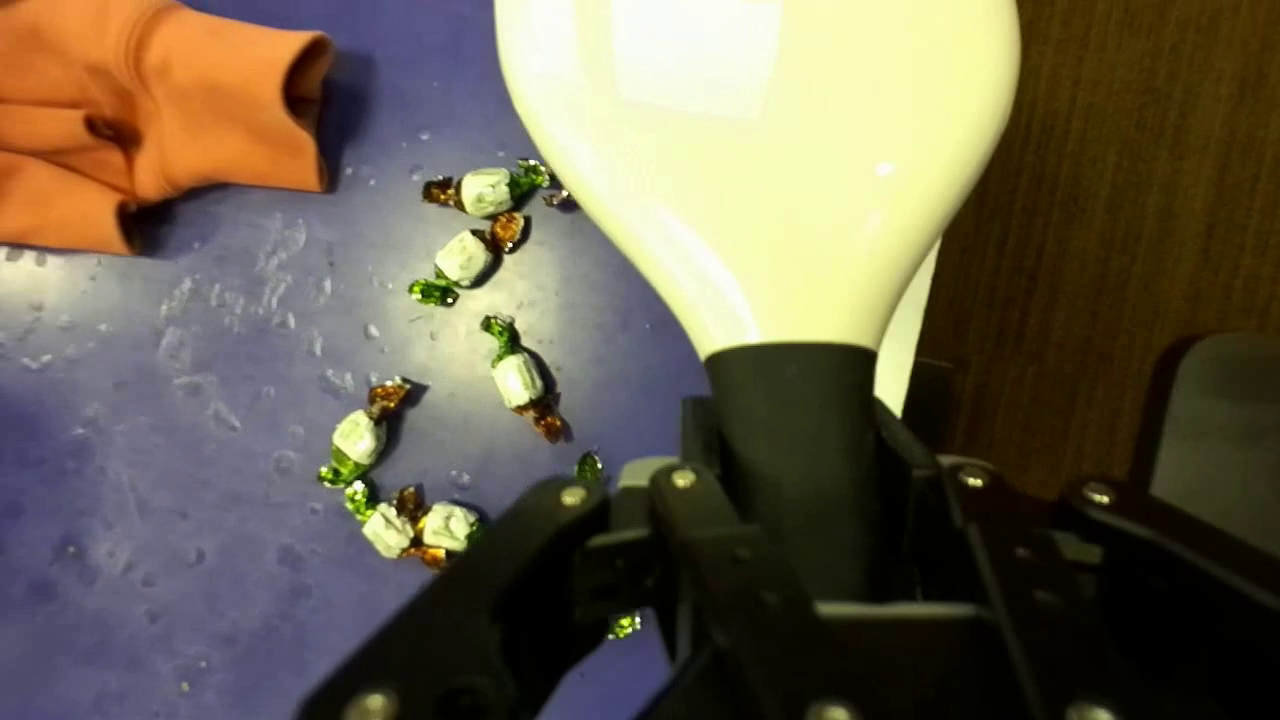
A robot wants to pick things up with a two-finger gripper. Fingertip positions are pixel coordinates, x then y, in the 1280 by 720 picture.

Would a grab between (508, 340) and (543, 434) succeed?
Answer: No

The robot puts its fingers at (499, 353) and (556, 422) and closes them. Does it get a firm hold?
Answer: No

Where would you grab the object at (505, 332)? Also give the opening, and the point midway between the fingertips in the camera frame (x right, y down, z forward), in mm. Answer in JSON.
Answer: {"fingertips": [[484, 396], [562, 360]], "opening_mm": 40, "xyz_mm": [-57, 8, 338]}

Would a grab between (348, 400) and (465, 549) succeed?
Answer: Yes

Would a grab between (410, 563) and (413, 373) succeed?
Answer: Yes

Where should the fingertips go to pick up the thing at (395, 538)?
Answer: [[337, 411], [470, 543]]

